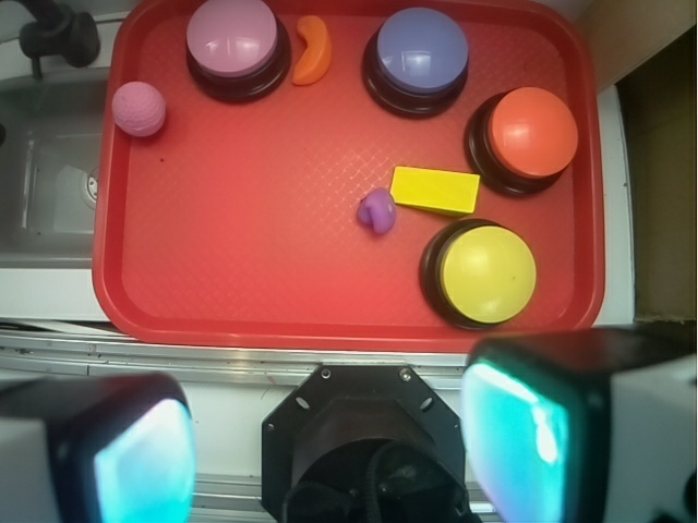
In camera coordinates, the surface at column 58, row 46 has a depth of 28 cm.
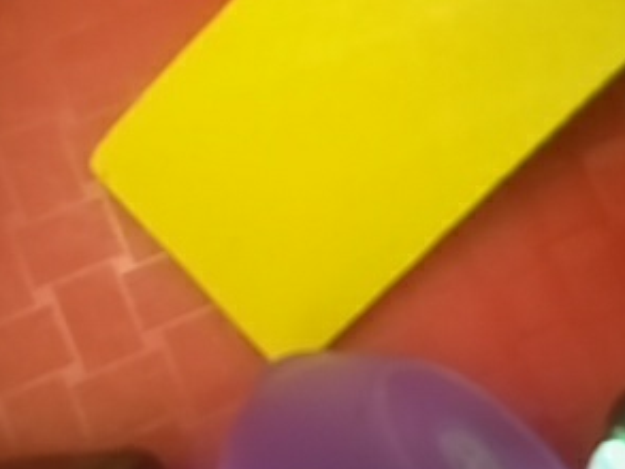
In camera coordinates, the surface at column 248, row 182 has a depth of 7 cm.
